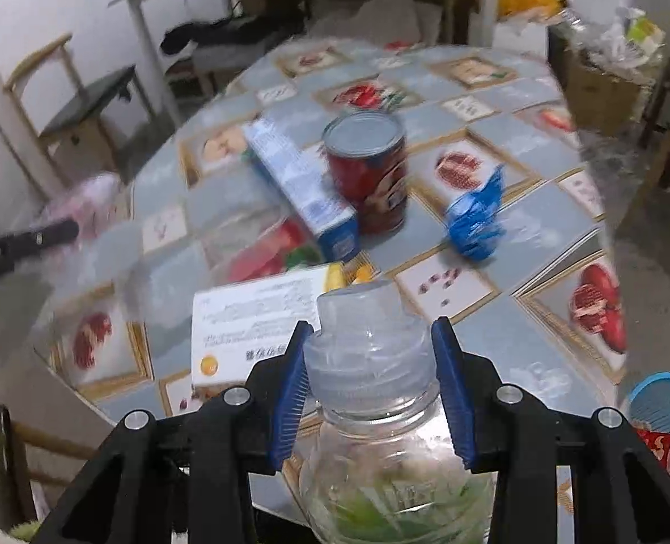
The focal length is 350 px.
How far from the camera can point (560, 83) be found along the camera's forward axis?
3.733 feet

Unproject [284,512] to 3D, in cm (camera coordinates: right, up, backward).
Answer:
(-3.7, -15.8, -18.8)

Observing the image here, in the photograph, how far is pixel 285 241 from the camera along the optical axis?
0.319 m

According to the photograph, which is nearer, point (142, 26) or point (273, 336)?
point (273, 336)

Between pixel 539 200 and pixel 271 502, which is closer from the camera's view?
pixel 271 502

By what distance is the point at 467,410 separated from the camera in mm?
71

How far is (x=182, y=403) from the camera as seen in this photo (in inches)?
9.48

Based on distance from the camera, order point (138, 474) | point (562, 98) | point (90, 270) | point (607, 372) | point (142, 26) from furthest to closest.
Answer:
point (142, 26)
point (562, 98)
point (90, 270)
point (607, 372)
point (138, 474)

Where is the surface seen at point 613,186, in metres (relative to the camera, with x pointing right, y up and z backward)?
(0.960, 0.284, -0.898)

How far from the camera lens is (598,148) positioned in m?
1.014

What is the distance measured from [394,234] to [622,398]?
0.794ft

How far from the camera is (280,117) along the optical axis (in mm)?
457

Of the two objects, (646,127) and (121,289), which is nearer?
(121,289)

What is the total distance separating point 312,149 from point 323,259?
6.93 inches

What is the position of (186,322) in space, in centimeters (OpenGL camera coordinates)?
(-13.0, -4.5, -28.3)

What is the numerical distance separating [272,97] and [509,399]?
1.794 feet

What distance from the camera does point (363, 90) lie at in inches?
18.73

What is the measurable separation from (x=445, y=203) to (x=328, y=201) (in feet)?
0.396

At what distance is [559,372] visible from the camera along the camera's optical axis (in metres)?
0.205

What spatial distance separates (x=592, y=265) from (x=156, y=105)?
1573 mm

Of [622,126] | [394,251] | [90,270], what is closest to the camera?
[394,251]

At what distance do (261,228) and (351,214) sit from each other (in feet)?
0.362

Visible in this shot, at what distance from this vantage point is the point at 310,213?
0.883 ft
